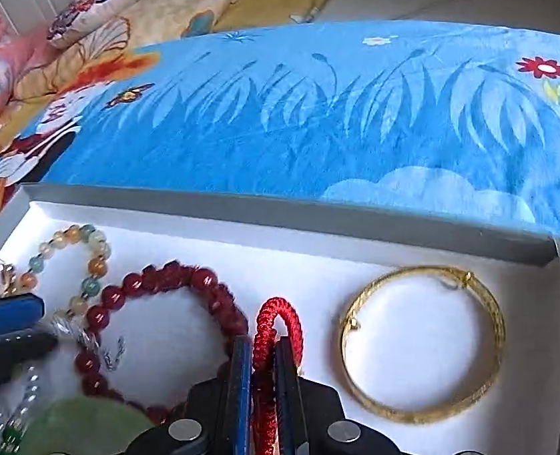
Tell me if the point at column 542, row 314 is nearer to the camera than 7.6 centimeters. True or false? False
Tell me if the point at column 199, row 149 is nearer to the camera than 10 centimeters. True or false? False
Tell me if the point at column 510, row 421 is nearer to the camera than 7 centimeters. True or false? False
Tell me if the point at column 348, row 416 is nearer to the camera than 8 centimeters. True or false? False
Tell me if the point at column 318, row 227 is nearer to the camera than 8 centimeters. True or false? False
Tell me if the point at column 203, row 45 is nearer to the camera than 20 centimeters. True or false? False
